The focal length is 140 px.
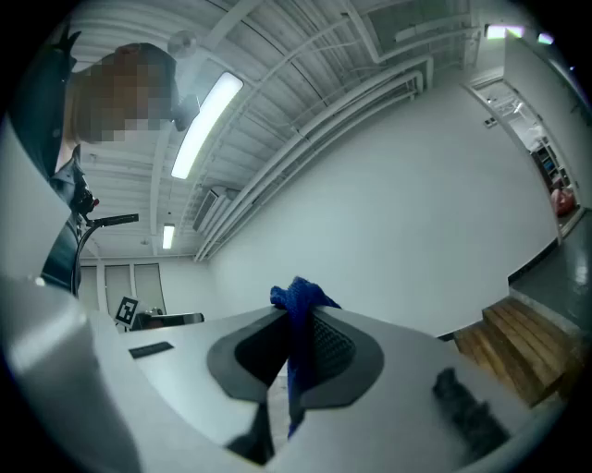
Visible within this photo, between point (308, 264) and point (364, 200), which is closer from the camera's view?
point (364, 200)

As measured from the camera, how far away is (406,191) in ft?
3.724

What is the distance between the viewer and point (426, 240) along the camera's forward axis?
40.57 inches

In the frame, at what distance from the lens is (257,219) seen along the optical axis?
255.4cm

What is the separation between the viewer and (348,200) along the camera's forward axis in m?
1.518

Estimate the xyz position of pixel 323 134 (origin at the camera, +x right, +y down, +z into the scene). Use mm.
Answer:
(278, -1176, 1355)

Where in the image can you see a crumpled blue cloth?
(298,301)

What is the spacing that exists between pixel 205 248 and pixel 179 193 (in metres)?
2.031

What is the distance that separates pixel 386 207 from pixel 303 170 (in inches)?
48.11

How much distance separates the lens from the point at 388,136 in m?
1.183

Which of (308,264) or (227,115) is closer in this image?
(227,115)

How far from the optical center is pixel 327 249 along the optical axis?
168.3 cm

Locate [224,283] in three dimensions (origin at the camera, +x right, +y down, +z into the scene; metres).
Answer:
(-2.103, 1.284, 3.564)

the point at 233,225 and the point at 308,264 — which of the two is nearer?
the point at 308,264

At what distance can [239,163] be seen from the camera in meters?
1.827

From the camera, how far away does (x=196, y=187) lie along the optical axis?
1864 mm

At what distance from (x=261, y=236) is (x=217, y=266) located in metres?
2.372

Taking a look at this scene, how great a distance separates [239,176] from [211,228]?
4.567ft
